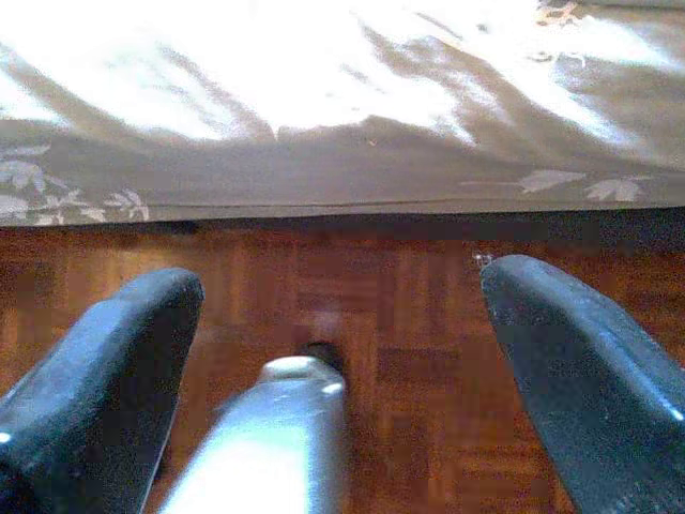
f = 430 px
Report the depth value at the surface at (407, 428). Give it in metres. No need to be exact. Digits only. 0.71
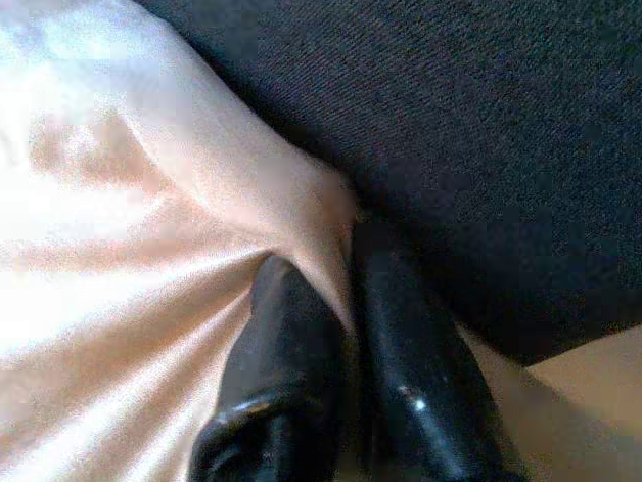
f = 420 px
Report the depth value at the surface at (261, 85). Give it in metres. No need to be exact. Digits only. 0.09
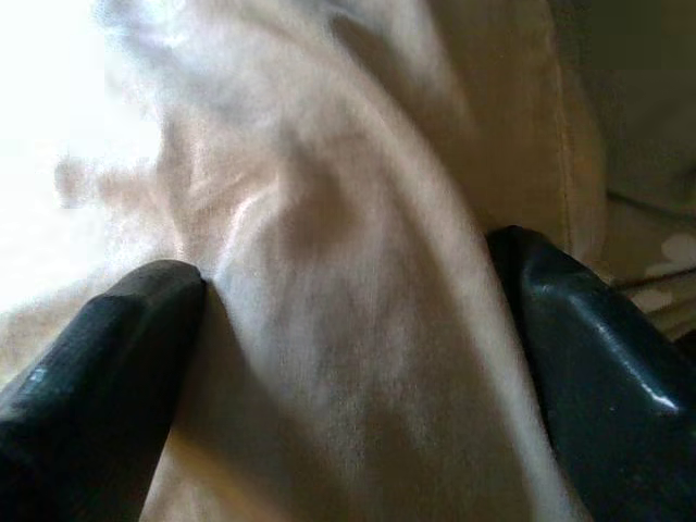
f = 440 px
Report the depth value at the surface at (288, 451). Give it in metres. No need to be exact. Digits only. 0.08
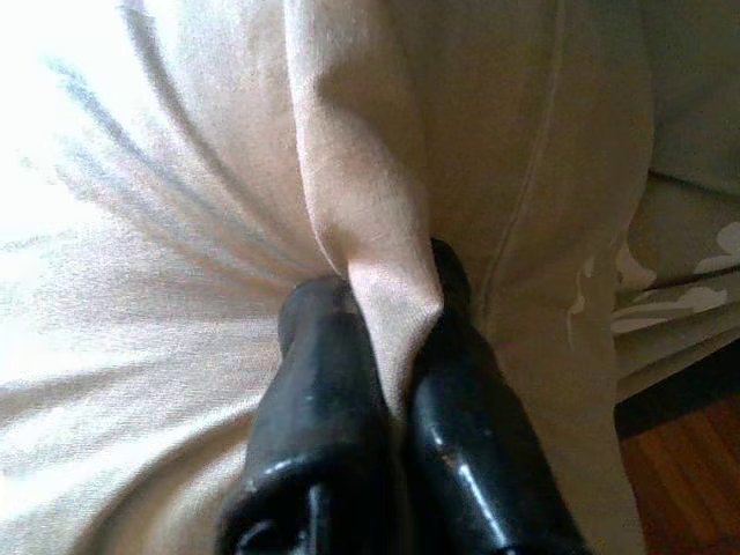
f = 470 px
Report the depth value at the surface at (226, 330). Give it in metres. No need to be exact. Digits only. 0.10
